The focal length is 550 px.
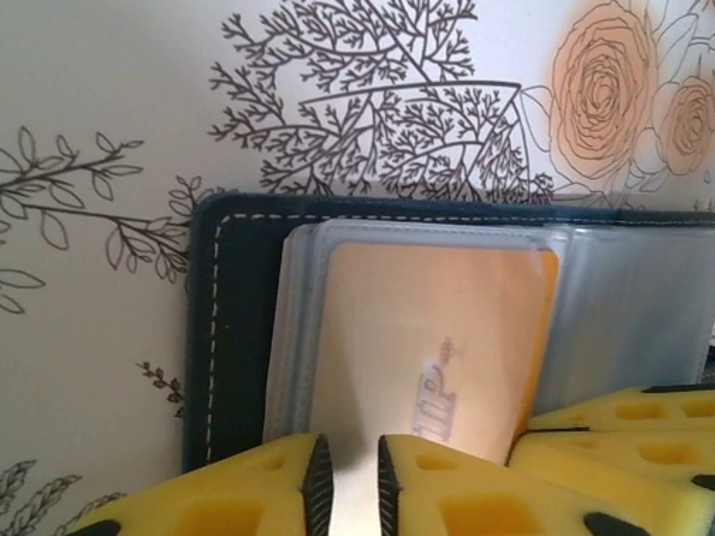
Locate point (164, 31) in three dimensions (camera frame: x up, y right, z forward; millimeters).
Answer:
(32, -26, 72)

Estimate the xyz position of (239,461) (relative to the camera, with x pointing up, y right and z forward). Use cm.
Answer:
(-2.8, -1.7, 7.8)

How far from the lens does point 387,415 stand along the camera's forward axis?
0.100 metres

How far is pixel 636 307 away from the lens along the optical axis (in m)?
0.136

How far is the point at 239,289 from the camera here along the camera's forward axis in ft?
0.273

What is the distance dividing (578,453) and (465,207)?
0.053 m

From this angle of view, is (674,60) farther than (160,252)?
Yes

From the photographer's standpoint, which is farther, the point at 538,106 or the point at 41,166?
the point at 538,106

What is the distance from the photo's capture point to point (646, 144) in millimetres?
141

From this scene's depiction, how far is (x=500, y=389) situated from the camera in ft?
0.373

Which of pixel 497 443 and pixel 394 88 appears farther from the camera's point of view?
pixel 497 443

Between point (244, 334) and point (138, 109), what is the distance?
36 millimetres

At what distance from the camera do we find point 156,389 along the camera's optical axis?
83 mm

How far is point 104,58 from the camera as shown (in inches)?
2.70

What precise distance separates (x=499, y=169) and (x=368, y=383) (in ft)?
0.169

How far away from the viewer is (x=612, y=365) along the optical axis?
5.37 inches

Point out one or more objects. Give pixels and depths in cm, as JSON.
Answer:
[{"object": "open card holder", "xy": [230, 327], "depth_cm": 8.4}]

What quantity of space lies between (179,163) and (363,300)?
36 mm
